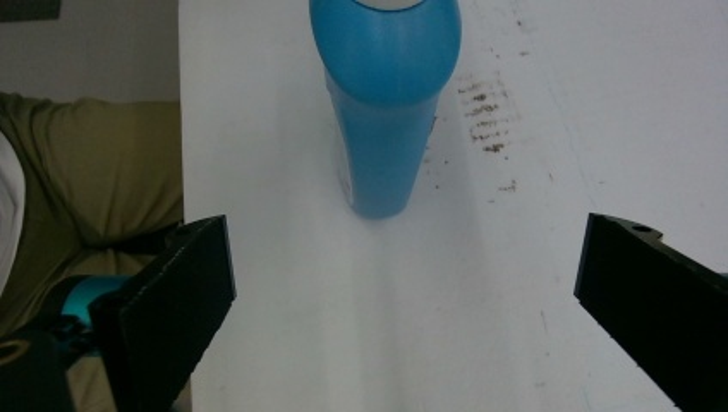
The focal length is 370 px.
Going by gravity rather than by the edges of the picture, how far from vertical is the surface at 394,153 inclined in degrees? 1
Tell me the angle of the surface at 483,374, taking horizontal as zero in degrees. 0
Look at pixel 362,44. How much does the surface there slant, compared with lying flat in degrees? 41
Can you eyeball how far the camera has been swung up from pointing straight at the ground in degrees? 17
